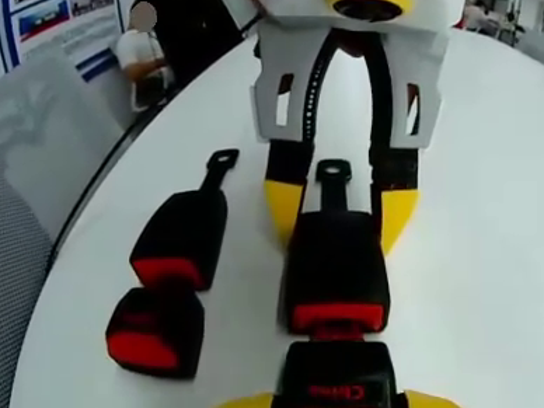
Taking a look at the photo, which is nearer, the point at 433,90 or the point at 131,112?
the point at 433,90

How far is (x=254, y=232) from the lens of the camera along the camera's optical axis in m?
0.21

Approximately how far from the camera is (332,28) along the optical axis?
0.13m

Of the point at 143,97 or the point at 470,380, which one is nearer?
the point at 470,380

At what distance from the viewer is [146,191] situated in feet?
0.90

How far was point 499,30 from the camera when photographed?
3.05 metres

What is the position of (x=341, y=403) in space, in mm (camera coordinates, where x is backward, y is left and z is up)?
(-93, -24, -76)

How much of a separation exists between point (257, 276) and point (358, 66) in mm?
453

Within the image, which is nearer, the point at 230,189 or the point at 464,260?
the point at 464,260

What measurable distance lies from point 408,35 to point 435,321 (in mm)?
156

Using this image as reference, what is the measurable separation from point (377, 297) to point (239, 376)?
0.08 metres

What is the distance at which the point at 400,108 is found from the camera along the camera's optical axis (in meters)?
0.14

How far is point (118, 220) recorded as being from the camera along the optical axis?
0.25 m

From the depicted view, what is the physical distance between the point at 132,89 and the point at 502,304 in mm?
2437

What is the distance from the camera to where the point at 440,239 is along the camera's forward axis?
18.1 cm

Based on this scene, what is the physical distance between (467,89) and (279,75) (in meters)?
0.43

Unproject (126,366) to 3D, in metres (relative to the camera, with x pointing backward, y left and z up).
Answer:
(-0.135, 0.087, -0.085)

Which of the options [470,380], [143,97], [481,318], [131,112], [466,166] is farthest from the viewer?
[131,112]

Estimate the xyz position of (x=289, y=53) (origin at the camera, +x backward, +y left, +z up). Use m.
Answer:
(-0.135, -0.005, 0.075)

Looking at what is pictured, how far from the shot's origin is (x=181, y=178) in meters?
0.28

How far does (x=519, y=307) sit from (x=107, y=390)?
0.27 meters

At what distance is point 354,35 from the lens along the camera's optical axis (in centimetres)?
13.7

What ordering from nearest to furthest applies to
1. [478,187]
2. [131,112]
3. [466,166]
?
1. [478,187]
2. [466,166]
3. [131,112]
